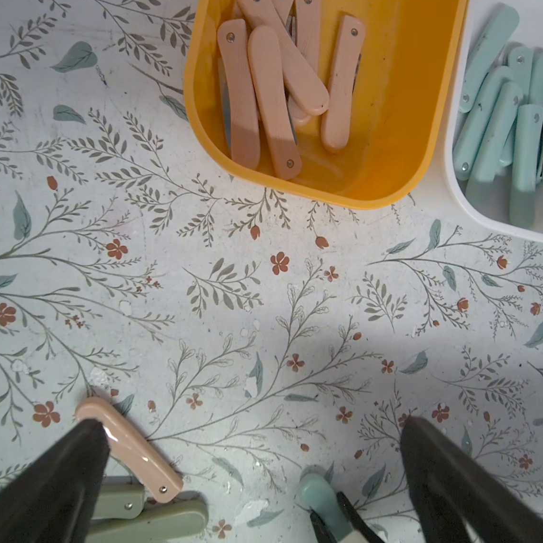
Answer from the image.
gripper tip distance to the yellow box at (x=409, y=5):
12.4 in
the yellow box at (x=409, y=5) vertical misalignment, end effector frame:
up: 5.5 in
